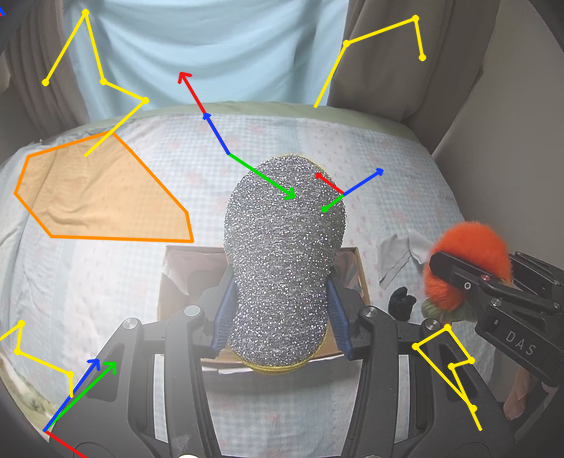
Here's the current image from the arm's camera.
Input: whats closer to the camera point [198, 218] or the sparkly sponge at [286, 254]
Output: Comparing how far point [198, 218] and the sparkly sponge at [286, 254] are from the camera, the nearer is the sparkly sponge at [286, 254].
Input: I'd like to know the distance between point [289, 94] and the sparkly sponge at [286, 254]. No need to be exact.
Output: The Euclidean distance from point [289, 94] to the sparkly sponge at [286, 254] measures 98 cm.
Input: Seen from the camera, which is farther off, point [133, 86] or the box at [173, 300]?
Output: Comparing point [133, 86] with the box at [173, 300], the object at greater depth is point [133, 86].
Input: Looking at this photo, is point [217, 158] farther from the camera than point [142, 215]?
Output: Yes.
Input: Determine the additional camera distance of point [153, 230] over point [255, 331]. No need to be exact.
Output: How much farther point [153, 230] is than point [255, 331] from the camera: 32 cm.
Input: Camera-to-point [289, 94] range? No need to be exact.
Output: Measured from the camera, point [289, 94] is 89 cm away.
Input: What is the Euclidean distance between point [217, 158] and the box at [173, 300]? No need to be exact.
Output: The direct distance between point [217, 158] and the box at [173, 300] works out to 37 cm.
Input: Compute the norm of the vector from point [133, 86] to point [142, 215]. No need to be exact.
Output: As the crow flies, point [133, 86] to point [142, 215] is 76 cm.
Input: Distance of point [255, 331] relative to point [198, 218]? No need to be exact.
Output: The straight-line distance between point [198, 218] and point [255, 331] is 39 cm.
